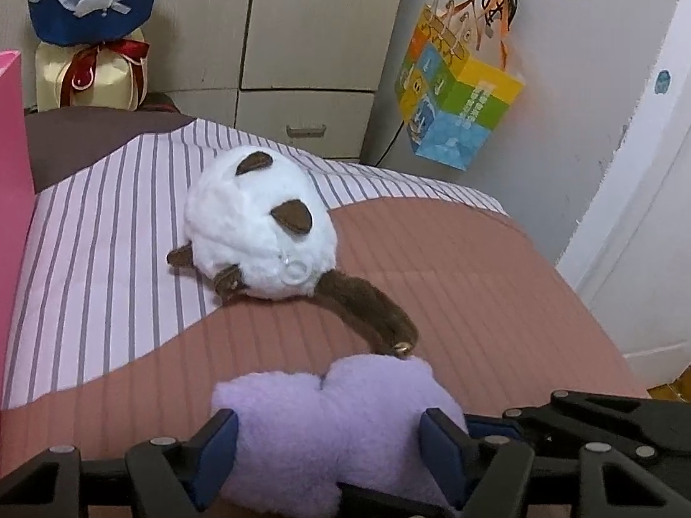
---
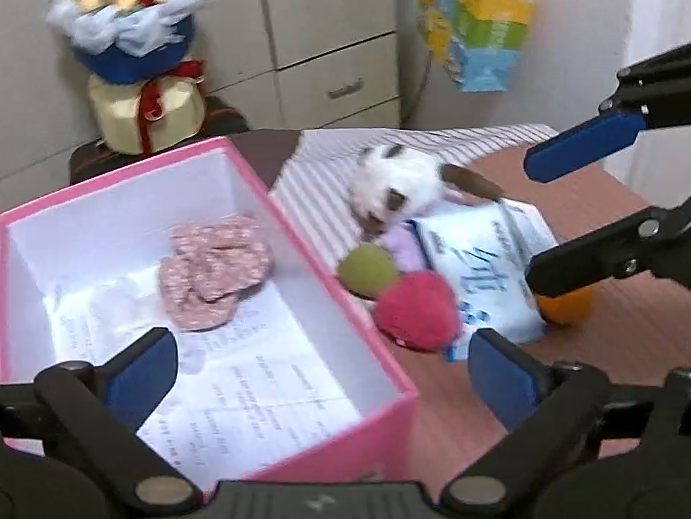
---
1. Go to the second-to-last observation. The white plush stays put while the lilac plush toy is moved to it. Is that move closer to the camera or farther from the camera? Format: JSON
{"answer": "farther"}
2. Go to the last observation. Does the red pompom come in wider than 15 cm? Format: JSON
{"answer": false}
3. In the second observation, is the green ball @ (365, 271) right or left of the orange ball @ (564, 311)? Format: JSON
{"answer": "left"}
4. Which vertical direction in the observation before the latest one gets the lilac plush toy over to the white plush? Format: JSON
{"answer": "up"}
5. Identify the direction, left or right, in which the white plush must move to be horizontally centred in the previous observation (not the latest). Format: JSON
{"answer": "right"}
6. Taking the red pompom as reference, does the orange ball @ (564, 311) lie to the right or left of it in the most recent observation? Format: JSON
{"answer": "right"}
